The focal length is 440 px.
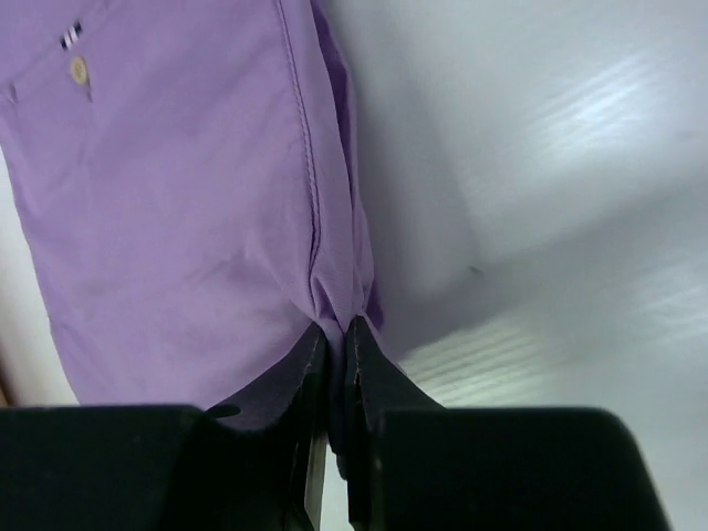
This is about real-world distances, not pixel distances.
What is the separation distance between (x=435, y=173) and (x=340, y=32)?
0.243ft

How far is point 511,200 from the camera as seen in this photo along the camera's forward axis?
6.91 inches

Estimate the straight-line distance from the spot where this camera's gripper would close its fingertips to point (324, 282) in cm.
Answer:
1.6

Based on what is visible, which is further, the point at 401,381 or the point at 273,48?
the point at 273,48

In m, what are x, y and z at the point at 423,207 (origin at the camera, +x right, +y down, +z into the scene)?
(0.029, -0.027, 0.192)

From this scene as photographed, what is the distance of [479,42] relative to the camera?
16.7cm

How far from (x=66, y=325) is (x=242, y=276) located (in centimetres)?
17.9

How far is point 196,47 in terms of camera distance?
19.8cm

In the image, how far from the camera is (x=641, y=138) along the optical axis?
0.152 meters

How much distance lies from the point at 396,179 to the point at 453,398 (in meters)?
0.104

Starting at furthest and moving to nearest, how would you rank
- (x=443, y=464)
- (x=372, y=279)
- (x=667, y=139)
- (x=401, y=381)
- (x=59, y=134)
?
(x=59, y=134)
(x=372, y=279)
(x=667, y=139)
(x=401, y=381)
(x=443, y=464)

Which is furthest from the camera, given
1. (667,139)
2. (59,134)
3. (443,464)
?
(59,134)

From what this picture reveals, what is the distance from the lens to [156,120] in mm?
218

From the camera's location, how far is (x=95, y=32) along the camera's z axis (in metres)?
0.233

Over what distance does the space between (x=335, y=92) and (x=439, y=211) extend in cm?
6.6

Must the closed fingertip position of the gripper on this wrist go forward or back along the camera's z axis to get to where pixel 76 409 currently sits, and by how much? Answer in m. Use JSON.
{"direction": "back", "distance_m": 0.116}

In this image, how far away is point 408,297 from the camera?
20.3 cm

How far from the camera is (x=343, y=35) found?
0.617 ft

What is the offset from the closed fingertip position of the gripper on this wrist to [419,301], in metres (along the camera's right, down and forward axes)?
(0.034, -0.004, 0.052)

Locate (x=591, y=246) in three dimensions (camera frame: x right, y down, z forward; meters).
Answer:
(0.090, -0.009, 0.166)

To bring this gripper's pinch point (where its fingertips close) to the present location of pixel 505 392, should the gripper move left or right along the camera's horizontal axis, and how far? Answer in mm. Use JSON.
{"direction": "right", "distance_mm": 71}

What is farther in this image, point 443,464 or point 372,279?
point 372,279

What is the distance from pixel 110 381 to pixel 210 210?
0.526ft

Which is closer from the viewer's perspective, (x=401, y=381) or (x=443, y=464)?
(x=443, y=464)

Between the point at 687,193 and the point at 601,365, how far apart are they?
71 millimetres

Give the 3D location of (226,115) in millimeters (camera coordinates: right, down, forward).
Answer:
(-58, -69, 195)

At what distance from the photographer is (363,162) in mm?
199
